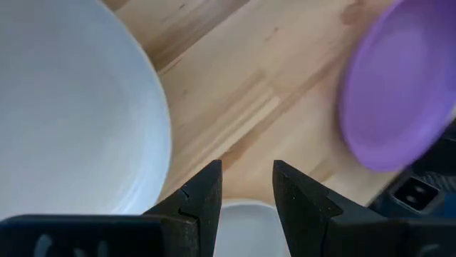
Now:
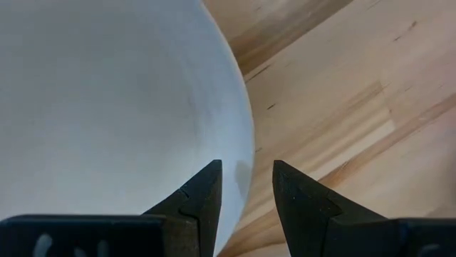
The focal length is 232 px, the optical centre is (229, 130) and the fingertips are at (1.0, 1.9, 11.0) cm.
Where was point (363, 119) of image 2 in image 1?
[255, 97]
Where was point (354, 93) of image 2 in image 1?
[244, 78]
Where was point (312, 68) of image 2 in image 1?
[210, 63]
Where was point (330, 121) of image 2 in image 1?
[231, 100]
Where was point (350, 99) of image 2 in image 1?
[242, 83]
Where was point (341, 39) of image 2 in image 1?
[228, 41]
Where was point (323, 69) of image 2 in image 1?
[218, 63]
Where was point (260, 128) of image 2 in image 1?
[176, 110]
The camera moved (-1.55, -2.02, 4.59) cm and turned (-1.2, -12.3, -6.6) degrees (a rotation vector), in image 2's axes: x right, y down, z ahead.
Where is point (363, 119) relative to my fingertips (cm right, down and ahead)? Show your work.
Same point in image 1: (255, 97)
Lens distortion: small
Corrected for the turn = (255, 97) rotated by (1.2, 12.3, 6.6) degrees = (312, 97)
Shift in x = 312 - 363 = -51 px
Pixels from centre = 312 - 229 = 83 px
Depth = (focal length * move right - pixels from centre * move ahead) / shift = (232 * (-1.55) - 83 * 4.59) / (-51) = (-359.6 - 380.97) / (-51) = -740.57 / (-51) = 14.5 cm
Right of the camera = (x - centre x) * depth / focal length = (363 - 229) * 14.5 / 232 = 8.4 cm
Down from the camera = (y - centre y) * depth / focal length = (119 - 130) * 14.5 / 232 = -0.7 cm
Offset = (right, down, depth) - fingertips = (8.4, -0.7, 14.5) - (1.0, 1.9, 11.0) = (7.4, -2.6, 3.5) cm
Between the fingers? no
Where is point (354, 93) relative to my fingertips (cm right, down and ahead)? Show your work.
Same point in image 1: (244, 78)
Lens distortion: small
Corrected for the turn = (244, 78) rotated by (1.2, 12.3, 6.6) degrees = (302, 76)
Shift in x = 302 - 354 = -52 px
Pixels from centre = 302 - 229 = 73 px
Depth = (focal length * move right - pixels from centre * move ahead) / shift = (232 * (-1.55) - 73 * 4.59) / (-52) = (-359.6 - 335.07) / (-52) = -694.67 / (-52) = 13.4 cm
Right of the camera = (x - centre x) * depth / focal length = (354 - 229) * 13.4 / 232 = 7.2 cm
Down from the camera = (y - centre y) * depth / focal length = (93 - 130) * 13.4 / 232 = -2.1 cm
Offset = (right, down, depth) - fingertips = (7.2, -2.1, 13.4) - (1.0, 1.9, 11.0) = (6.2, -4.0, 2.4) cm
Between the fingers? no
